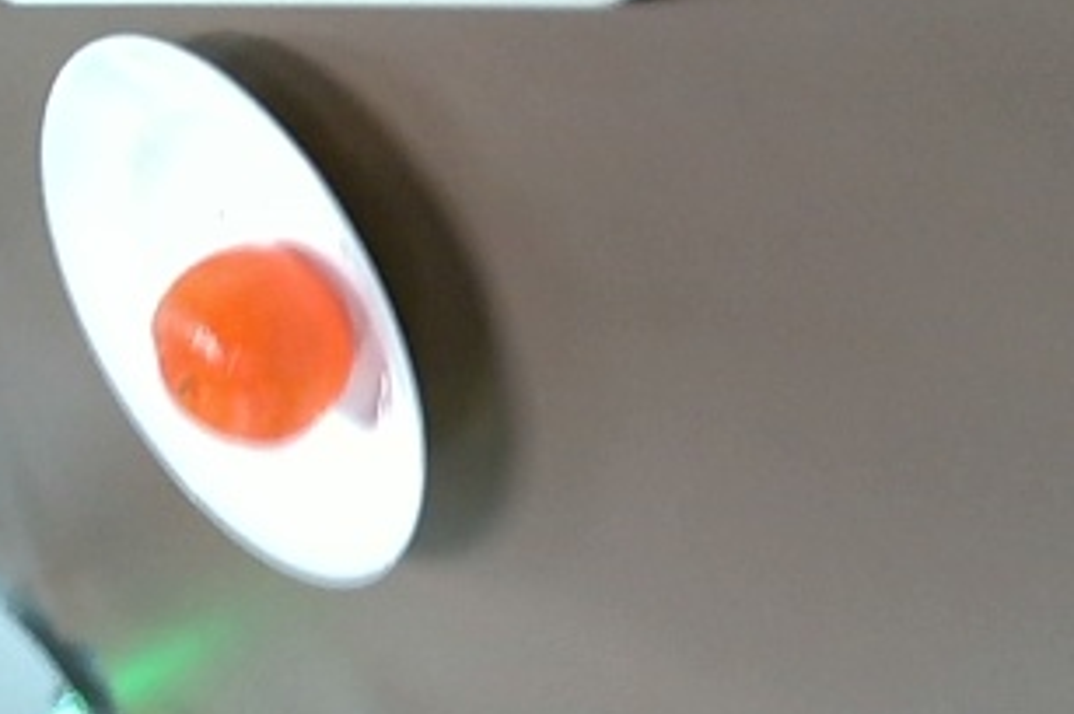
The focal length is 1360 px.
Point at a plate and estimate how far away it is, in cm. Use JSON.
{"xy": [166, 169], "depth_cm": 53.6}
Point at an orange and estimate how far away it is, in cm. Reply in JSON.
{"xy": [253, 330], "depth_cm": 46.8}
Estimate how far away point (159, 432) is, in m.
0.60
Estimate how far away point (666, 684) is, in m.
0.47
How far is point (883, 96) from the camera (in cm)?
31.3
